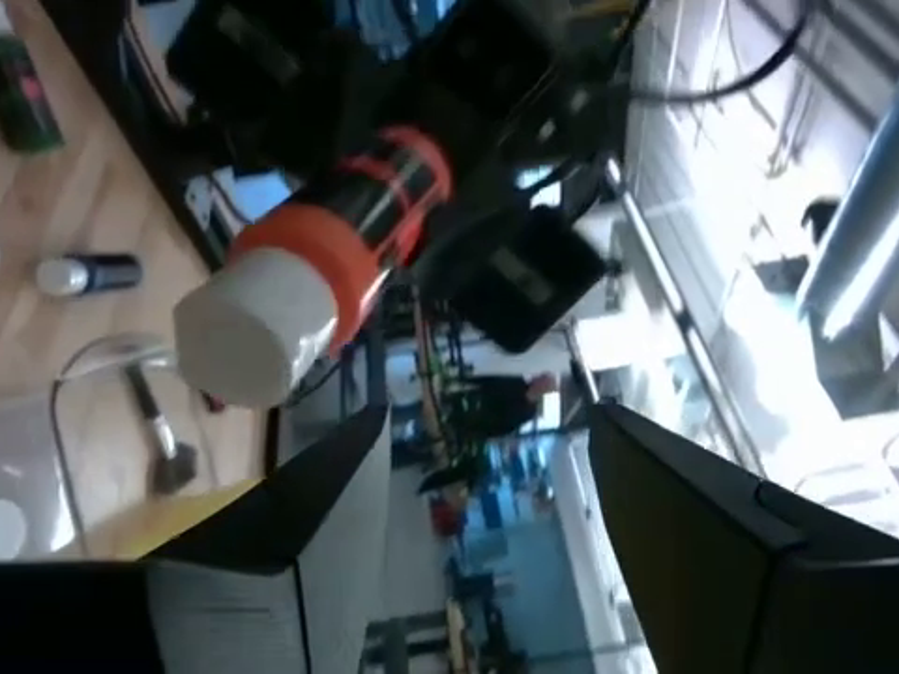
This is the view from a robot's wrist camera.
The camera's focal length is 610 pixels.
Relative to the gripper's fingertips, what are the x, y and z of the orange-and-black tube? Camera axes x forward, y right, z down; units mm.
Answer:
(36, -34, -45)
